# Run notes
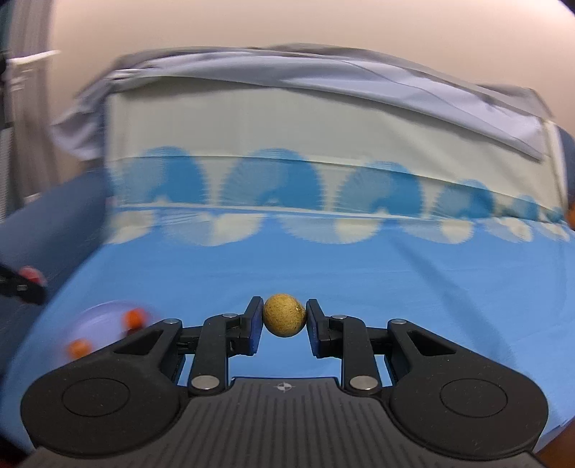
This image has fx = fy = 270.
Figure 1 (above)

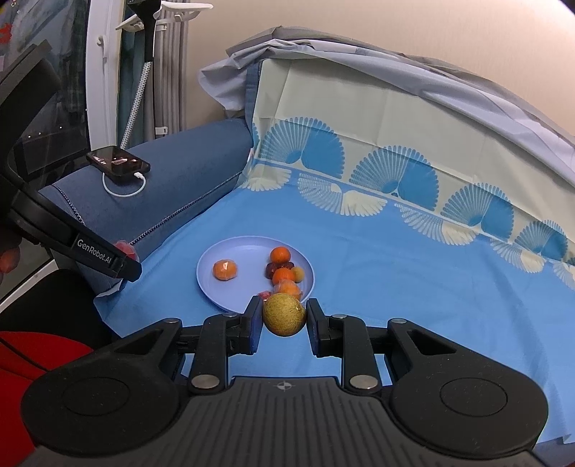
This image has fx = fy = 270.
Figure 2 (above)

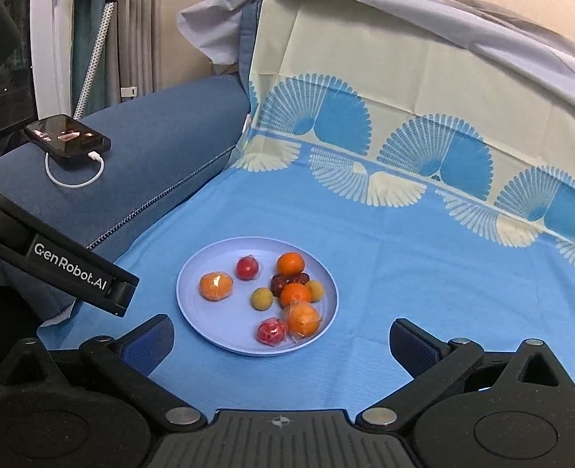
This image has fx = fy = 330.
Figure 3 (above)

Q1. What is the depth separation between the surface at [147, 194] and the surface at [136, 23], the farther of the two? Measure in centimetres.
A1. 34

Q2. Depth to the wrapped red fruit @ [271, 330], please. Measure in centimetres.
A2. 34

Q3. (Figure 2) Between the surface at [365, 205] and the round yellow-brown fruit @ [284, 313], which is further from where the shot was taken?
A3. surface at [365, 205]

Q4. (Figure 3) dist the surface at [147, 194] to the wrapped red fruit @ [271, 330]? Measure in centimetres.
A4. 29

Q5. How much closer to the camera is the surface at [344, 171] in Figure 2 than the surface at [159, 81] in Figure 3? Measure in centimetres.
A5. 27

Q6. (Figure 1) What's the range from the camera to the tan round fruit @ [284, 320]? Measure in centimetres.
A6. 12

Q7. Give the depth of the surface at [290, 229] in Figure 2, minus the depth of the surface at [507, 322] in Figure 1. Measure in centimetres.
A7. 27

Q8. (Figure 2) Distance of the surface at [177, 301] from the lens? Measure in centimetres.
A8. 39

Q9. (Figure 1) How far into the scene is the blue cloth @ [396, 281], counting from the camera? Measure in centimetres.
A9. 47

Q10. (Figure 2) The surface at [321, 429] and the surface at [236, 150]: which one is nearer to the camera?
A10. surface at [321, 429]

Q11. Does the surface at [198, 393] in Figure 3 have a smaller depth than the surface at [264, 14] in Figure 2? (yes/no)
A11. yes

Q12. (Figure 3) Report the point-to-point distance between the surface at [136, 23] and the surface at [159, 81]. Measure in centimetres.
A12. 25

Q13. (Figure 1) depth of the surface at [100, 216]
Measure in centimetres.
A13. 58

